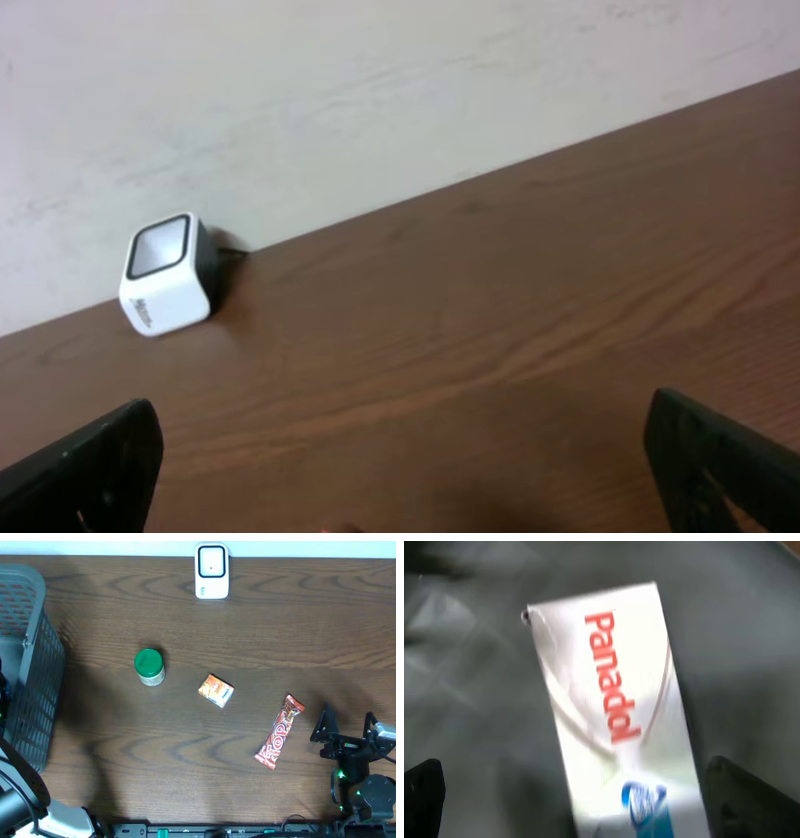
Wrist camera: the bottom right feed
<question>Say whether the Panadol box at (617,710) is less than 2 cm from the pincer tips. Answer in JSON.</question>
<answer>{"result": false}</answer>
